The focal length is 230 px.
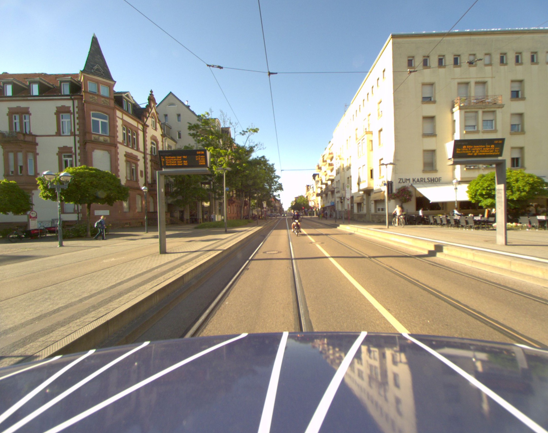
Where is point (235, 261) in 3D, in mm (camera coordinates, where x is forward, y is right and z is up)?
(8241, -1324, -1581)

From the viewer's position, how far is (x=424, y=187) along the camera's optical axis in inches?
834

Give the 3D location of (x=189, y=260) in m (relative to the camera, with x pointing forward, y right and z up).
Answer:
(7.19, -2.53, -1.33)

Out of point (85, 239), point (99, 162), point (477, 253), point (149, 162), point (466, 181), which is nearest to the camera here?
point (477, 253)

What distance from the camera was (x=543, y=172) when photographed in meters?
21.2

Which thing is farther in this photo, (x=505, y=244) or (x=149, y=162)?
(x=149, y=162)

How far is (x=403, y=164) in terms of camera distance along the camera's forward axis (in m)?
22.0

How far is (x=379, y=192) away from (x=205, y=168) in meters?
23.2

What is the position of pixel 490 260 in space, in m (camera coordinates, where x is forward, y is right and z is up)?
(5.56, 5.50, -1.10)

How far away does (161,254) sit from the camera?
8.06 meters

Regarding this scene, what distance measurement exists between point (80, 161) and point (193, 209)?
62.5 ft

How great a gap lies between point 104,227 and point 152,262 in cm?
1114

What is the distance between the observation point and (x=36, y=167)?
80.5 feet

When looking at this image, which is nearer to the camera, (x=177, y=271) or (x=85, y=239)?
(x=177, y=271)

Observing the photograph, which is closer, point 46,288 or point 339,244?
point 46,288

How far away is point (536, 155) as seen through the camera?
2118cm

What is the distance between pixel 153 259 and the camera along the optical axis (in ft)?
25.9

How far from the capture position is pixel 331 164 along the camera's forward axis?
54.7 meters

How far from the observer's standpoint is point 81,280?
5.62m

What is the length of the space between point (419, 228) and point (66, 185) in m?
24.5

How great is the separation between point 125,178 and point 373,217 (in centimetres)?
2962

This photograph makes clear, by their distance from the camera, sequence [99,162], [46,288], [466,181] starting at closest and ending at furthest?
[46,288] < [466,181] < [99,162]

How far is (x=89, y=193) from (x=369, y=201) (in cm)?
2869
